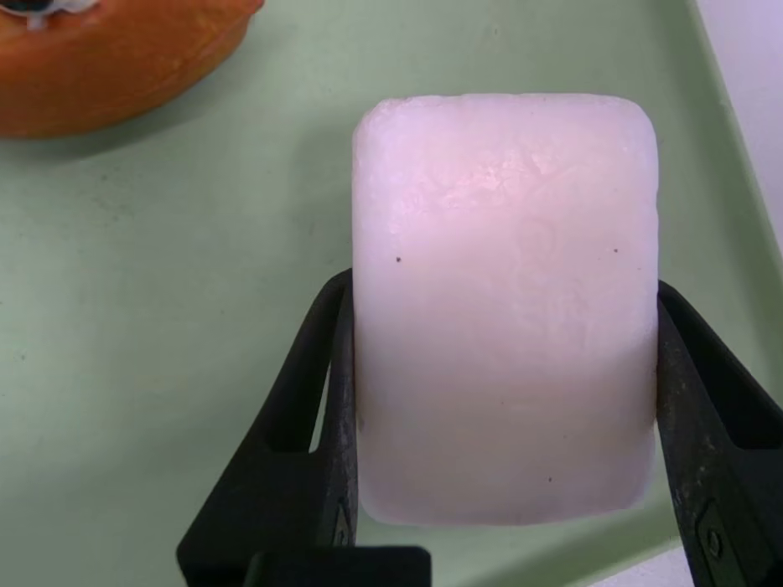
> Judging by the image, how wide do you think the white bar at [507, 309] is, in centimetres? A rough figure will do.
6 centimetres
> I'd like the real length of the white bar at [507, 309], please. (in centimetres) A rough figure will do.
9 centimetres
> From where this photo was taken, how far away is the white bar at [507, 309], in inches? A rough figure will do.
4 inches
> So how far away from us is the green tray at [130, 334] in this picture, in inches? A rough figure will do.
6 inches
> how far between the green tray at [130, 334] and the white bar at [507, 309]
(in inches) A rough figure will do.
4 inches
